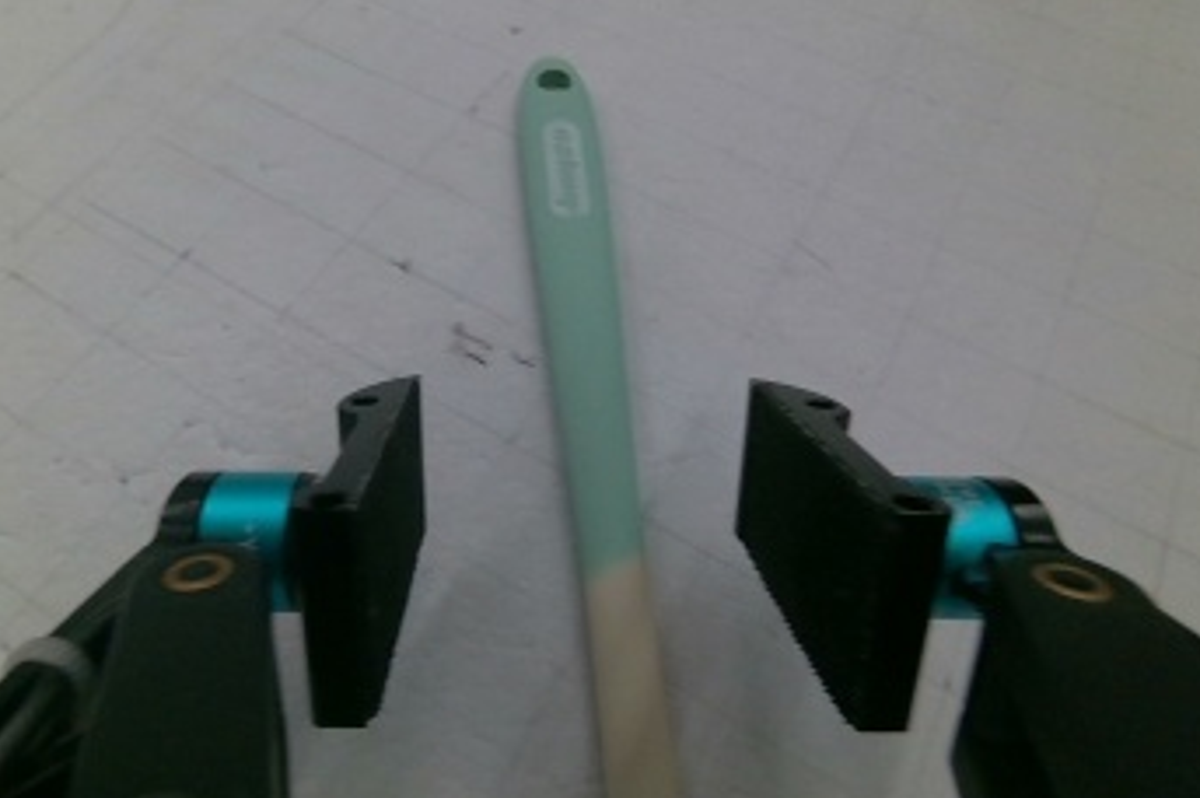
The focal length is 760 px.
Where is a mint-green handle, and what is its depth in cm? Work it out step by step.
Position in the image: (565, 190)
Opposite edges: (542, 323), (618, 312)
Span in the image = √((618 − 542)² + (323 − 312)²) = 77 px
Actual span ≈ 1.3 cm
Distance from the camera = focal length × actual span ÷ span in the image = 760 × 1.3 ÷ 77 = 12.8 cm
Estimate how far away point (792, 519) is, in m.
0.085
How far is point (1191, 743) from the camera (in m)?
0.049
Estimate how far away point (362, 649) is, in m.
0.073
